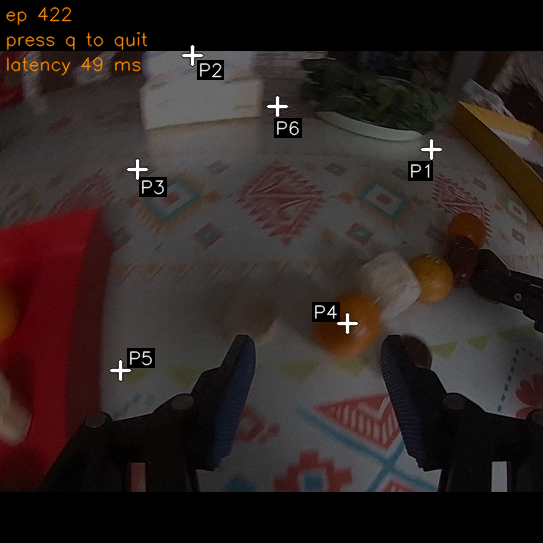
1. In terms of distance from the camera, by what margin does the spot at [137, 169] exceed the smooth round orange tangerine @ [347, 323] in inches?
Roughly 5.1 in.
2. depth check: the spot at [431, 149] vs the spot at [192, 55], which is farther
The spot at [431, 149].
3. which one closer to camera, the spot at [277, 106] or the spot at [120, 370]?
The spot at [120, 370].
